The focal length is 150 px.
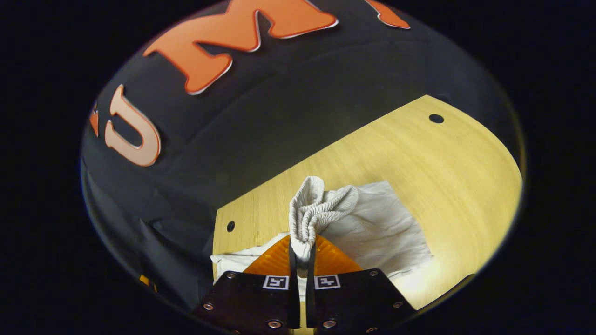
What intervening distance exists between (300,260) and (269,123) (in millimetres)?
437

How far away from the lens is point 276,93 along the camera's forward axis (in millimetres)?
379

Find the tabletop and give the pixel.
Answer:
[456,186]

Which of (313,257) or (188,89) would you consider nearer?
(313,257)

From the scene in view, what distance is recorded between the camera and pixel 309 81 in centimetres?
37.2

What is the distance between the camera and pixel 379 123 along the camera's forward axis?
1.794 feet

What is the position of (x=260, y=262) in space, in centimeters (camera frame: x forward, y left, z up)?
(8.7, 2.8, -7.5)

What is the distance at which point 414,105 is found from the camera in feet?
1.610

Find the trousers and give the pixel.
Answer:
(382, 228)

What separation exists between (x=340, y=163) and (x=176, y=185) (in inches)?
27.99

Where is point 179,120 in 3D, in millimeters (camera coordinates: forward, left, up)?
(326, 374, 179)

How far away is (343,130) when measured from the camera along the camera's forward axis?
55.3cm

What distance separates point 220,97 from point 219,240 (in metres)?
0.723

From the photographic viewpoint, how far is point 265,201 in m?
0.616

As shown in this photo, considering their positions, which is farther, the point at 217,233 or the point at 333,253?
the point at 217,233

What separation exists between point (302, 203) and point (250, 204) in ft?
1.796

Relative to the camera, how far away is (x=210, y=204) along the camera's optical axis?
0.642m

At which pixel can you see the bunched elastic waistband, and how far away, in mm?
(309, 209), 167 mm

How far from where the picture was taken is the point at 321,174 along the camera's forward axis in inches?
21.35

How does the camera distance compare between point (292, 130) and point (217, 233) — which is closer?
point (292, 130)
